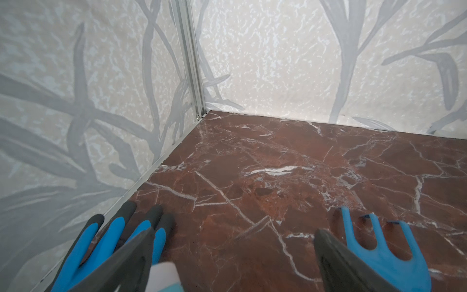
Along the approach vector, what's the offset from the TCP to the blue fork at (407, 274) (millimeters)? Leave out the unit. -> 26
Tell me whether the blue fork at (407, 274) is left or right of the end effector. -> right
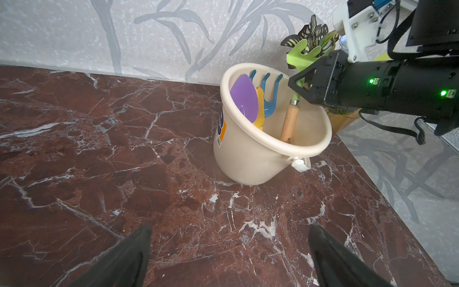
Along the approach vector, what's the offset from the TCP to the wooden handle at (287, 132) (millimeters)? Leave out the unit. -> 243
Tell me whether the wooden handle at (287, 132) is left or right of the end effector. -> right
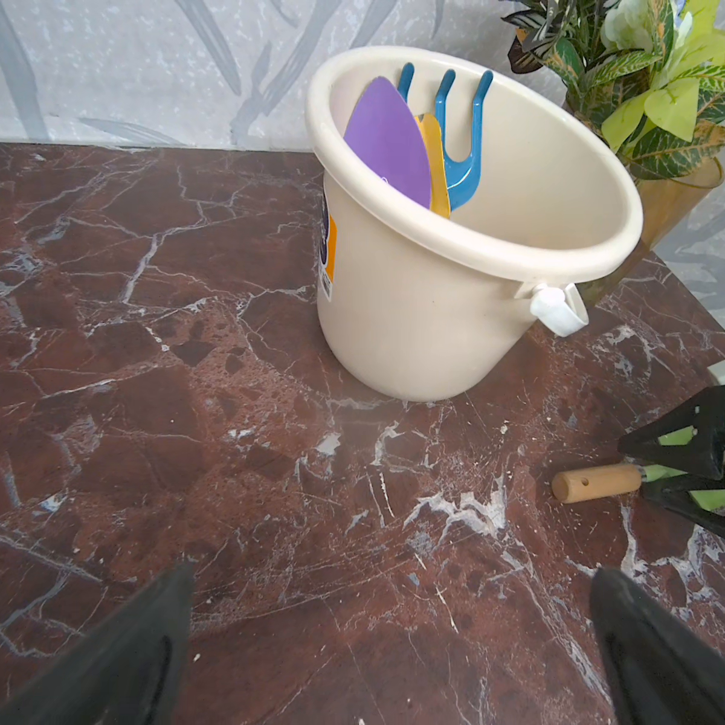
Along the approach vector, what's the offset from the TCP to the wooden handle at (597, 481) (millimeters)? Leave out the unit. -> 189
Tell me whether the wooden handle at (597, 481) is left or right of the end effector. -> right
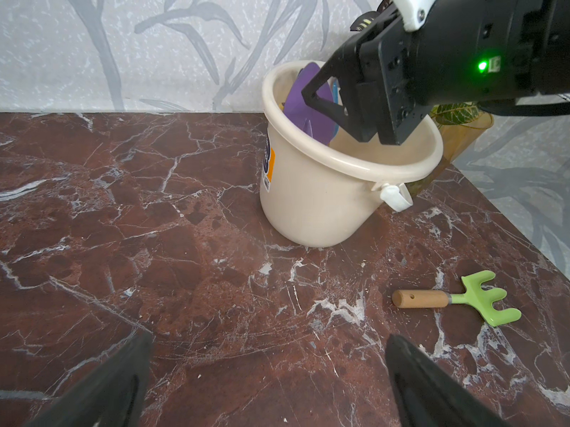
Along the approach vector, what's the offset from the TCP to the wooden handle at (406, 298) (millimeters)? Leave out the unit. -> 180
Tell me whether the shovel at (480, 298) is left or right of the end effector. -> right
